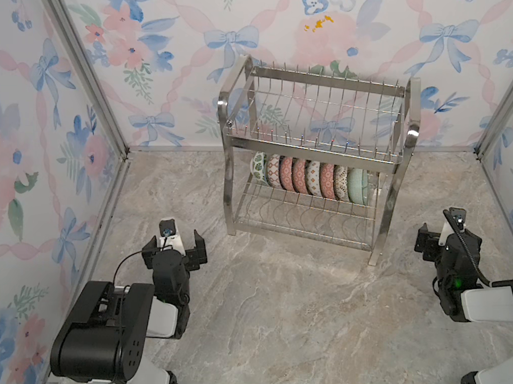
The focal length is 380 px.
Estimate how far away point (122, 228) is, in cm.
104.1
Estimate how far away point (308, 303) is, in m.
0.909
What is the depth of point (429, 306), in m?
0.902
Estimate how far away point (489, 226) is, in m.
1.051
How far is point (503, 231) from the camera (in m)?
1.039
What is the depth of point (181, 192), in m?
1.126
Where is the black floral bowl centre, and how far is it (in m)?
(285, 167), 1.019 m
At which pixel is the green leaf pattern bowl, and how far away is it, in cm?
(258, 166), 102.5 cm
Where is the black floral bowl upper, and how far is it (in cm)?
(326, 175), 100.1 cm
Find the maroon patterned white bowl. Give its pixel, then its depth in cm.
(341, 171), 100.7 cm
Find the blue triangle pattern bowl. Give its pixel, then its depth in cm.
(274, 175), 102.5 cm
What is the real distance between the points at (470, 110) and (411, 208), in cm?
36.5
